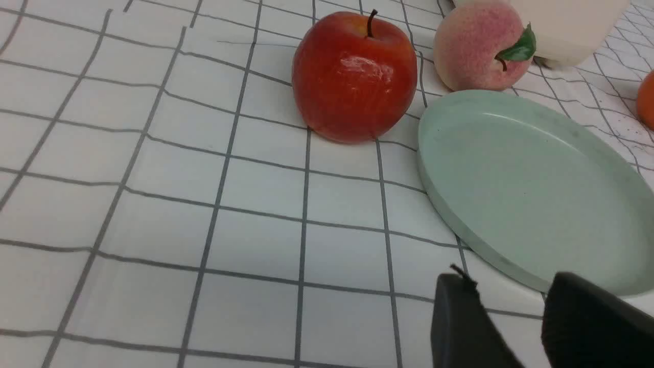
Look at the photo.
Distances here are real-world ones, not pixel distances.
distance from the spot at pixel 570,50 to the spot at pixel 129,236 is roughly 17 inches
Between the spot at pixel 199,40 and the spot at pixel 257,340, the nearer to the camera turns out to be the spot at pixel 257,340.
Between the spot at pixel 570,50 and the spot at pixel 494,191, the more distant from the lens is the spot at pixel 570,50.
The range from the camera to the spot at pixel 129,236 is 8 inches.
